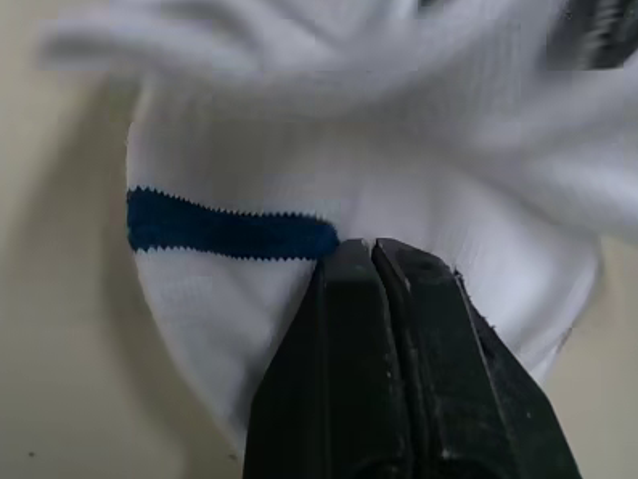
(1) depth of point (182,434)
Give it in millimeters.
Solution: 86 mm.
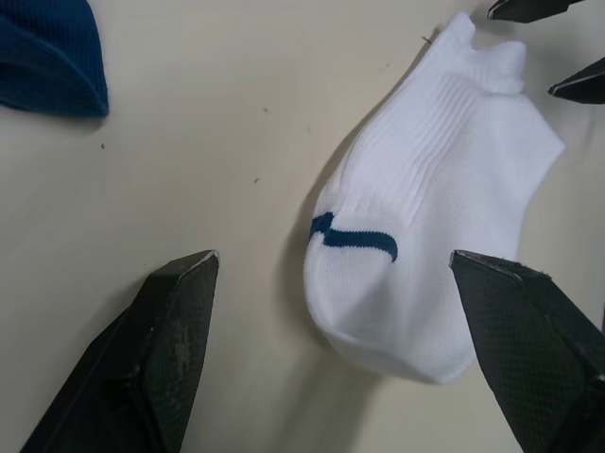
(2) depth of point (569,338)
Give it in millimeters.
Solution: 60 mm.
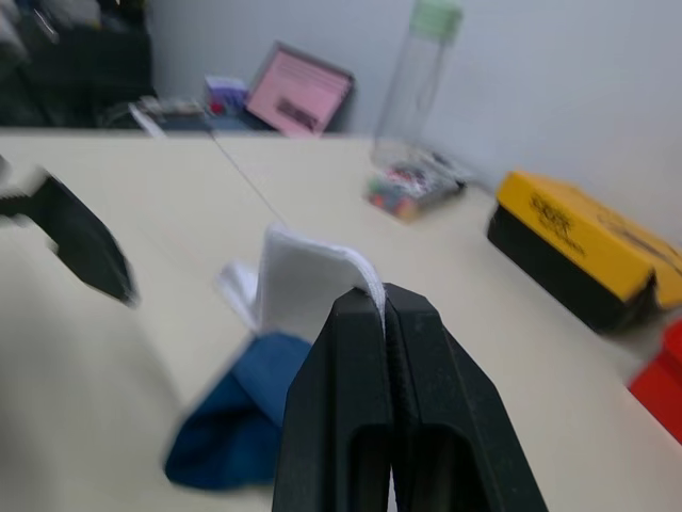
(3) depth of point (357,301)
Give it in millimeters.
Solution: 82 mm.
